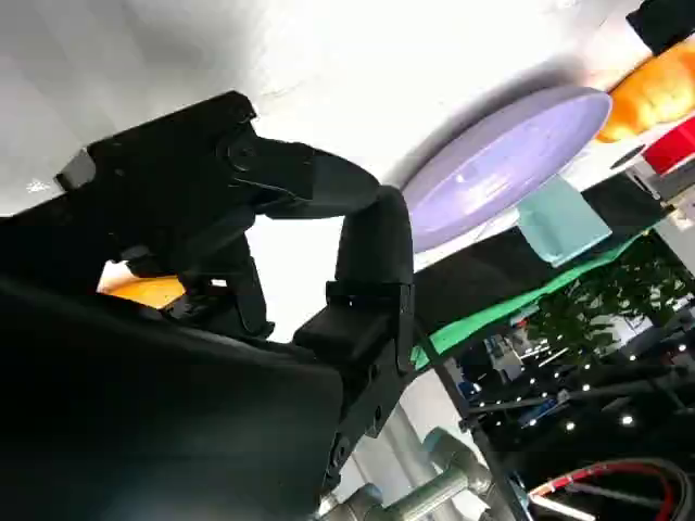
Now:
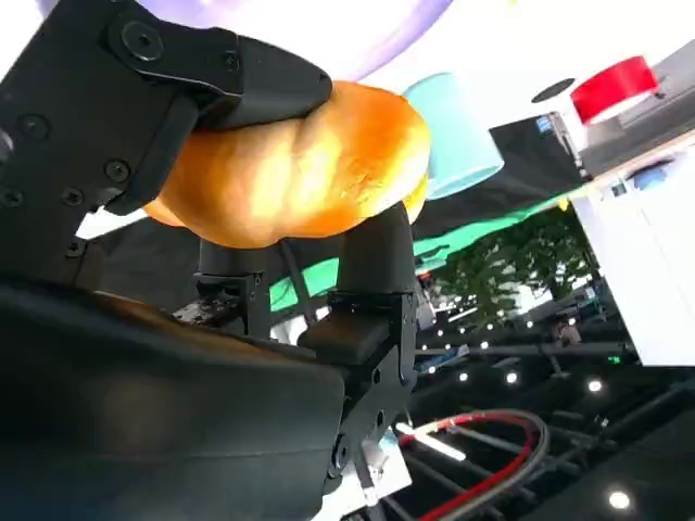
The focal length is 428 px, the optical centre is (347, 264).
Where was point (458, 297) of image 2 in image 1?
[544, 340]
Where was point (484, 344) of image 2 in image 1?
[586, 387]
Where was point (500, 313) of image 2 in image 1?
[596, 350]
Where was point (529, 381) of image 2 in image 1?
[649, 422]
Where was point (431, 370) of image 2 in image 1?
[532, 423]
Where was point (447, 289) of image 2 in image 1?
[534, 333]
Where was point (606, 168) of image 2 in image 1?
[683, 189]
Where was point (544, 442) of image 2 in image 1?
[687, 493]
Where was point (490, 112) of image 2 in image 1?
[578, 184]
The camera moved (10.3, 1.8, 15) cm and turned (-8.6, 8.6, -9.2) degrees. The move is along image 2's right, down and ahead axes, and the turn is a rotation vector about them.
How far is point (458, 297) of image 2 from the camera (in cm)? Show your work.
Match in image 1: (544, 340)
Lens distortion: small
Without the rotation = (544, 340) rotated by (8.6, -8.6, 9.2) degrees = (459, 296)
Parallax in x = 459 - 458 = 1 px, too small to triangulate
Depth by eye: about 436.9 cm
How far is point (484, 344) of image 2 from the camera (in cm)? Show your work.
Match in image 1: (586, 387)
Lens distortion: small
Without the rotation = (586, 387) rotated by (8.6, -8.6, 9.2) degrees = (486, 342)
Parallax in x = 486 - 484 = 2 px, too small to triangulate
Depth by eye: about 578.7 cm
